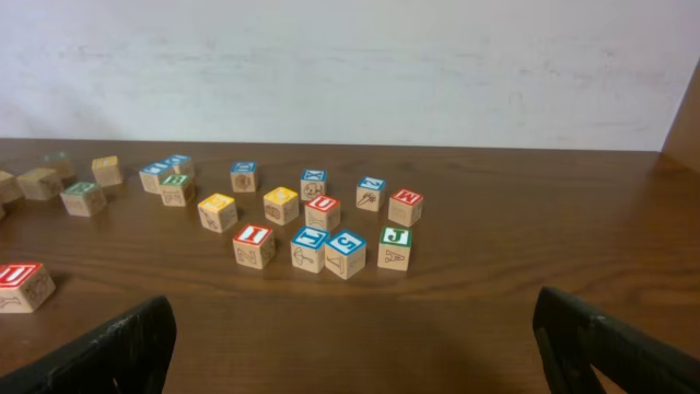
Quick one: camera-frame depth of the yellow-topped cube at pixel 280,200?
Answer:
15.7 in
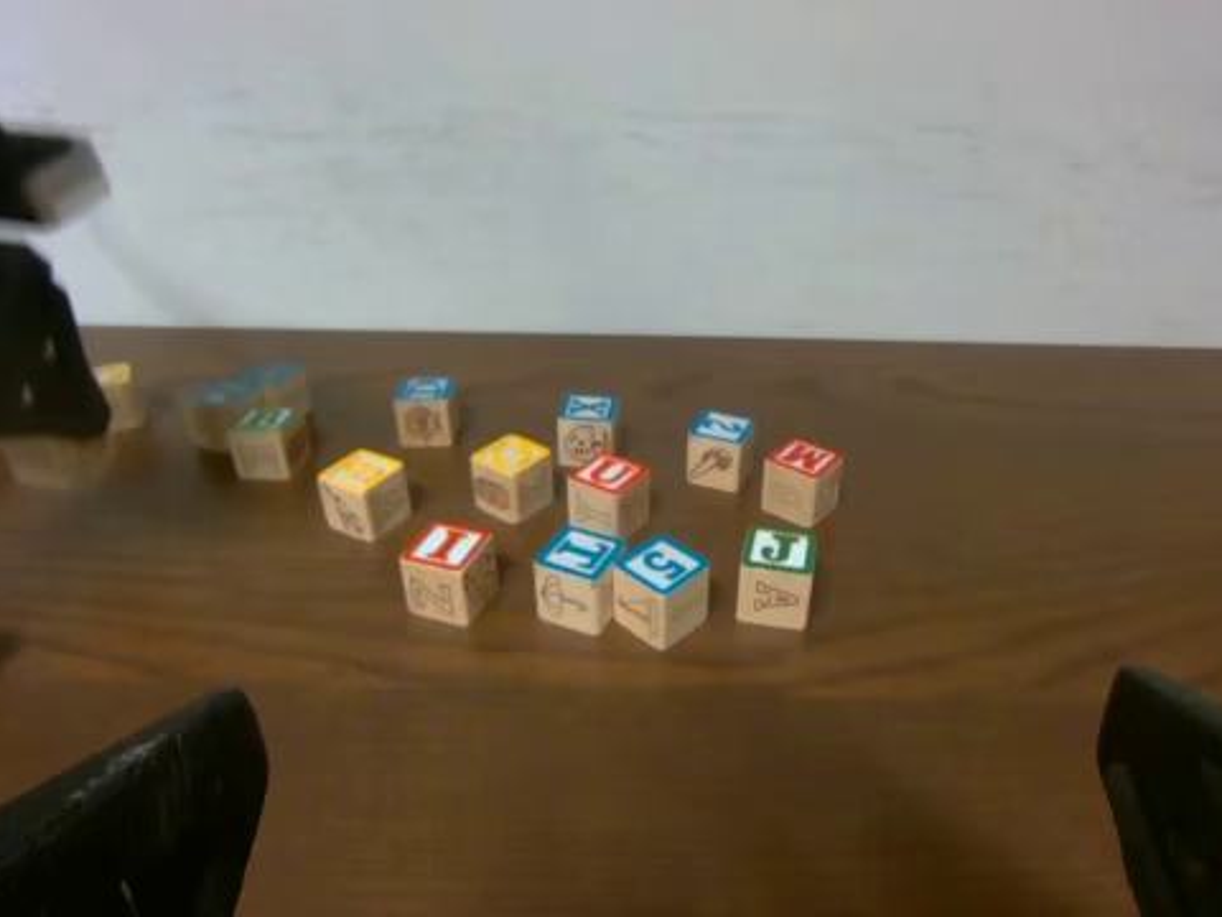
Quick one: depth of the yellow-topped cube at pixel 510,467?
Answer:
15.7 in
